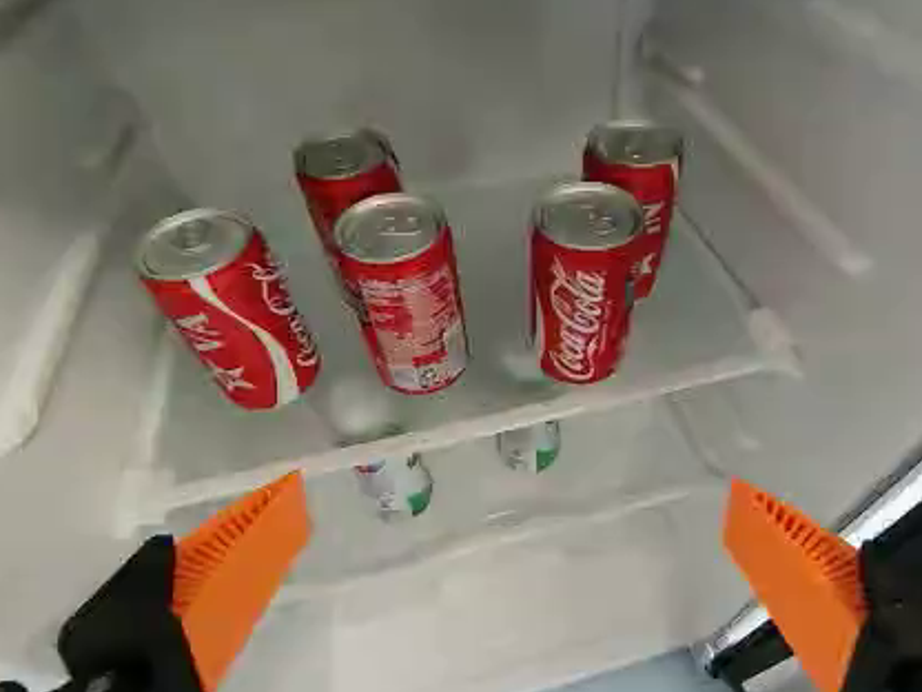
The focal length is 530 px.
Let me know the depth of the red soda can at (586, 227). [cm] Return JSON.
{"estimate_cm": 24.9}

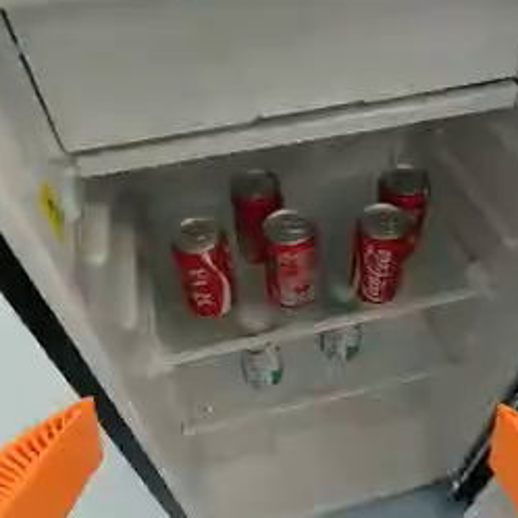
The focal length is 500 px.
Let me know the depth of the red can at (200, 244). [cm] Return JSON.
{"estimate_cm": 49.0}

